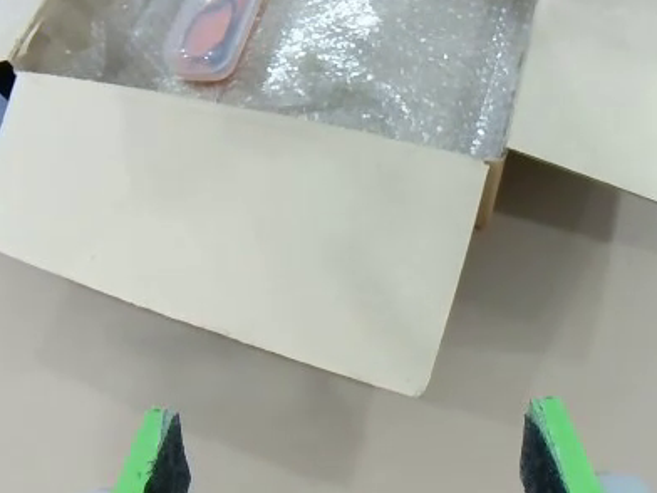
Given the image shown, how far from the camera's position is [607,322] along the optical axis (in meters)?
0.37

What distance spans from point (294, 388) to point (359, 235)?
0.412ft

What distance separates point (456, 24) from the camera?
451 millimetres

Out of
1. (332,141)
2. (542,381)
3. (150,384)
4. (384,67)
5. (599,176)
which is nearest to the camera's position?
(599,176)

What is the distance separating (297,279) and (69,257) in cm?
15.2

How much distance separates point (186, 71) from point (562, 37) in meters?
0.29

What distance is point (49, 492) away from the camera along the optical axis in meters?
0.39

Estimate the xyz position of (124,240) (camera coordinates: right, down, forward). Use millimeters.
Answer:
(-123, -4, 353)

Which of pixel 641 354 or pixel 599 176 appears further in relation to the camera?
pixel 641 354

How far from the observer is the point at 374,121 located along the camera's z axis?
0.43 meters

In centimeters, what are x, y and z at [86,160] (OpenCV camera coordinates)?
(-15.8, -5.6, 37.3)

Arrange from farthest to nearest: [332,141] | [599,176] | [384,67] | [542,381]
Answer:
[384,67] → [542,381] → [332,141] → [599,176]

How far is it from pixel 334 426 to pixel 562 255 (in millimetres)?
188

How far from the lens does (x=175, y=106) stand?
36.3 centimetres

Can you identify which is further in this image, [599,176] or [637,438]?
[637,438]

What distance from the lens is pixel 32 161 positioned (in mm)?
385

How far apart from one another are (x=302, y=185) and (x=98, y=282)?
139mm

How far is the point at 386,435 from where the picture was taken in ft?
1.21

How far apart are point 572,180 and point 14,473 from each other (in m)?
0.47

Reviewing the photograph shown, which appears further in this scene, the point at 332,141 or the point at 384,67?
the point at 384,67

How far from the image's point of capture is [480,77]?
42.9 centimetres

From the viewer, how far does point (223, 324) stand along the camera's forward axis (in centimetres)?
32.9

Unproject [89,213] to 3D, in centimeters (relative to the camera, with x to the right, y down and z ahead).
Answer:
(-15.1, -2.1, 36.4)
